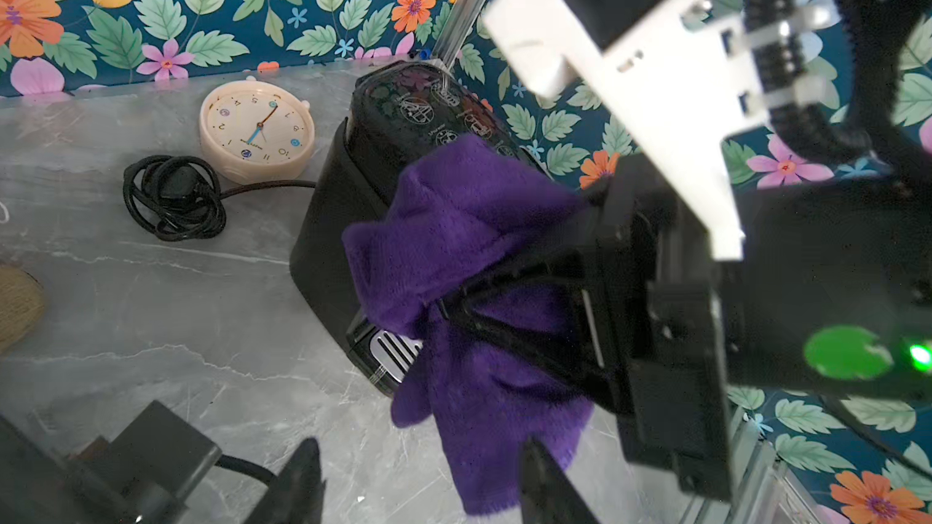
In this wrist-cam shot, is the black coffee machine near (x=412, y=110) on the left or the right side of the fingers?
left
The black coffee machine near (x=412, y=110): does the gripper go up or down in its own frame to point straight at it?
up
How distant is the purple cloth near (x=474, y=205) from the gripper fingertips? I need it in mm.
80
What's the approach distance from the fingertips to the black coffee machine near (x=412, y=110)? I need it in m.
0.217
